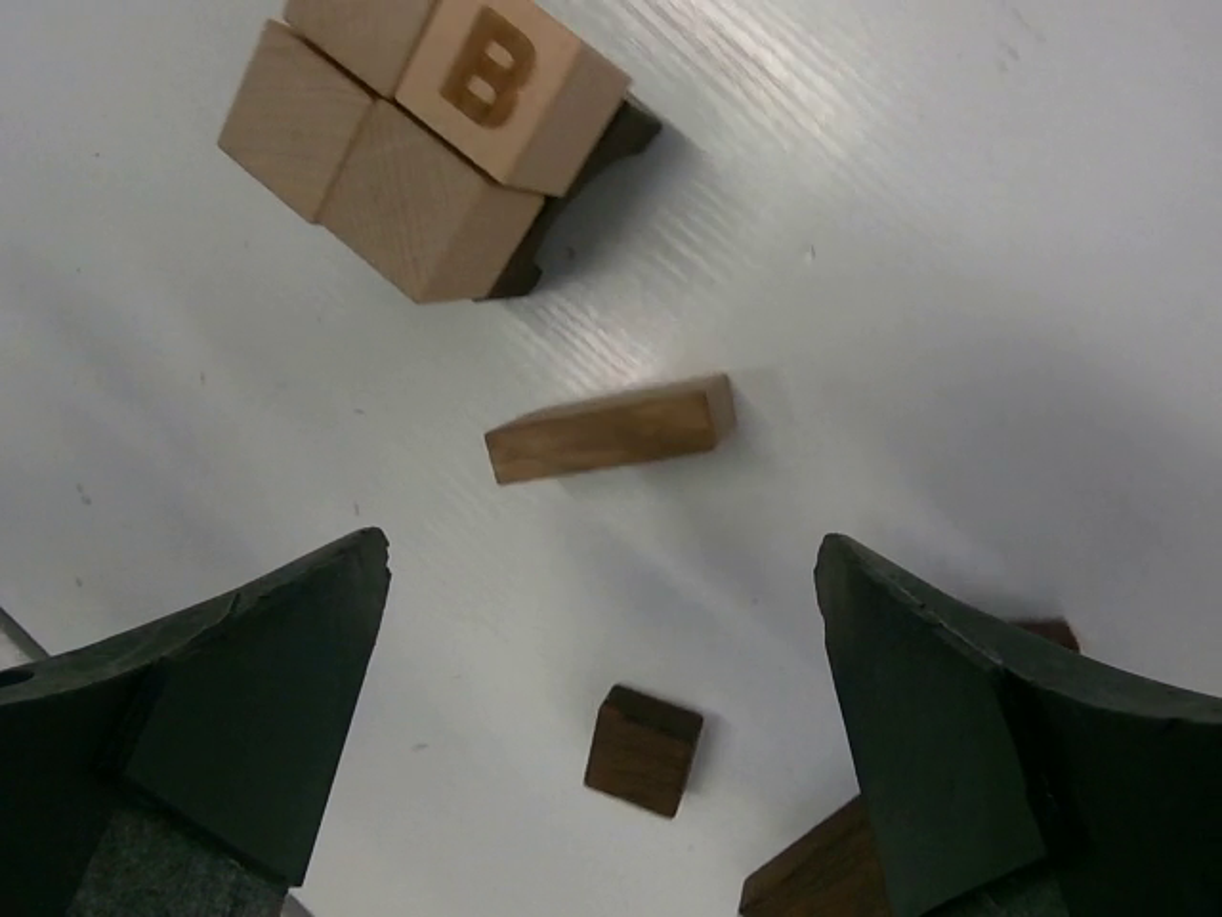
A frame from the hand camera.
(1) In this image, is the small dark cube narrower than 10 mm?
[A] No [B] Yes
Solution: A
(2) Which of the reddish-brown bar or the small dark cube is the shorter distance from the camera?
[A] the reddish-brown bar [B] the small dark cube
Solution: A
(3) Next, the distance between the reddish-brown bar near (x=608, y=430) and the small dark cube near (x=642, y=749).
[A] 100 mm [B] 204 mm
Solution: A
